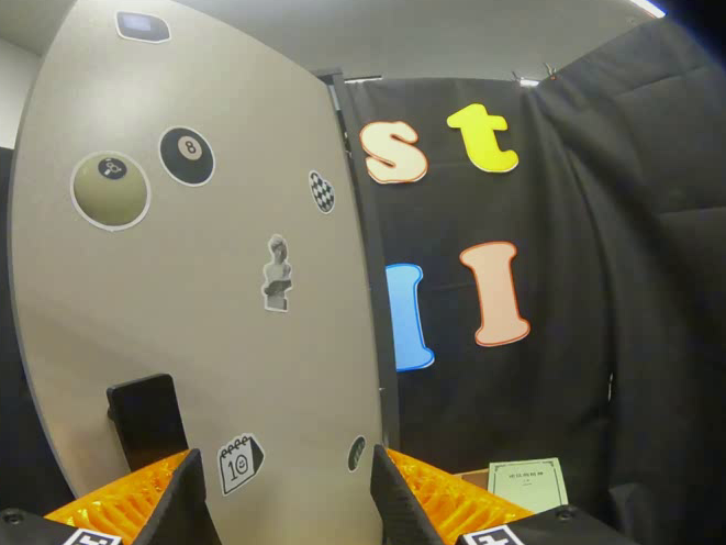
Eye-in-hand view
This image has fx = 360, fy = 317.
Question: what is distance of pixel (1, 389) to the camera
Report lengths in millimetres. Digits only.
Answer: 370

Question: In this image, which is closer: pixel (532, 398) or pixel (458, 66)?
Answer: pixel (532, 398)

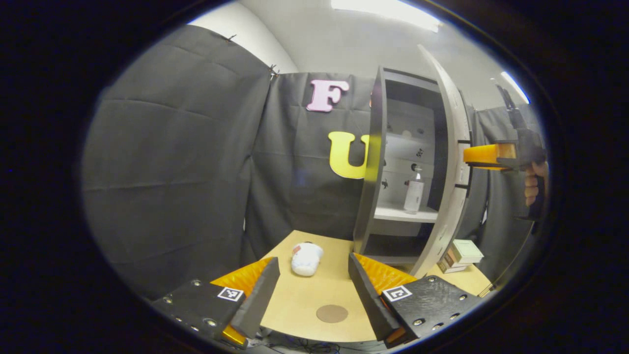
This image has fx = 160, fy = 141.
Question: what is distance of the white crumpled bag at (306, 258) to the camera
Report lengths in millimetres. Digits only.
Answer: 551

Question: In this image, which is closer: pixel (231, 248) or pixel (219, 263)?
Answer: pixel (219, 263)

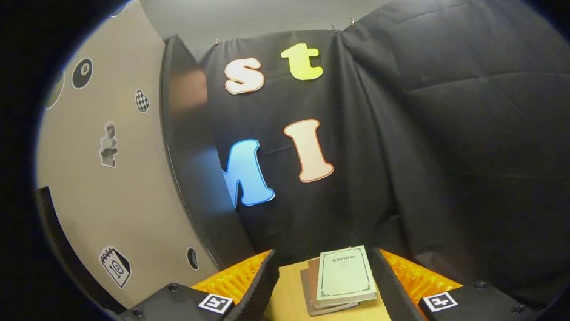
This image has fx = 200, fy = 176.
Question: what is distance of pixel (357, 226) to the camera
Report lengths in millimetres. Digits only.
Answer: 408

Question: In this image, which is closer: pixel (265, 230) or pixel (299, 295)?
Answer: pixel (299, 295)

